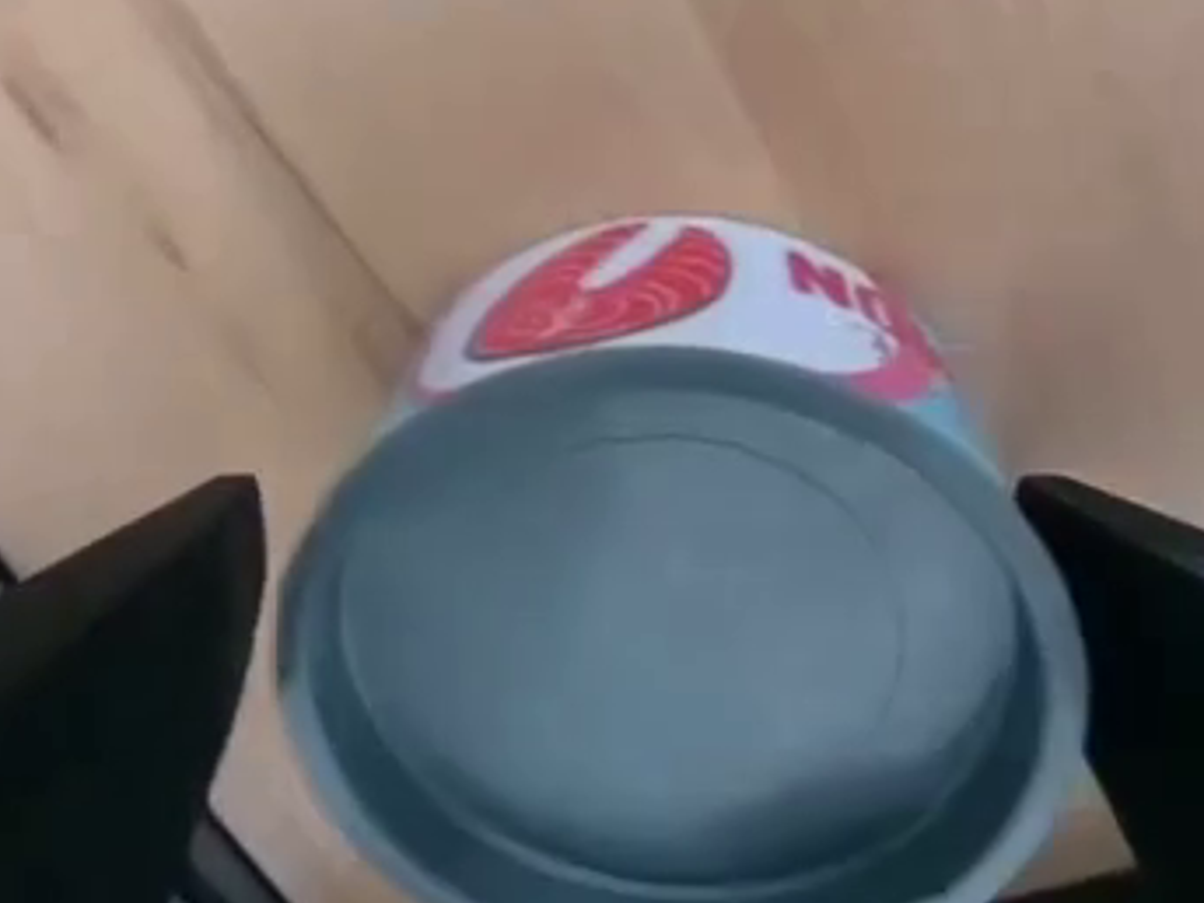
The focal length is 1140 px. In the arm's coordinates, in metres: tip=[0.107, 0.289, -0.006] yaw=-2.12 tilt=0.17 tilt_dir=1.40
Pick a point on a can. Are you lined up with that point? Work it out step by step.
Can: pixel (684, 659)
Spot straight below the gripper: (656, 518)
Offset right in the picture ≈ 0.003 m
Offset up in the picture ≈ -0.004 m
Picture right, in the arm's axes = (cos(yaw), sin(yaw)) = (cos(-2.12), sin(-2.12)) = (-0.522, -0.853)
Picture up, in the arm's axes = (-sin(yaw), cos(yaw)) = (0.853, -0.522)
Move = offset right × picture right + offset up × picture up = 0.003 × (-0.522, -0.853) + (-0.004) × (0.853, -0.522) = (-0.005, 0.000) m
New position = tip + move = (0.107, 0.289) + (-0.005, 0.000) = (0.102, 0.289) m
Length of the move = √((-0.005)² + 0.000²) = 0.005 m
Lined up (within 0.02 m)? 0.005 < 0.02, so yes
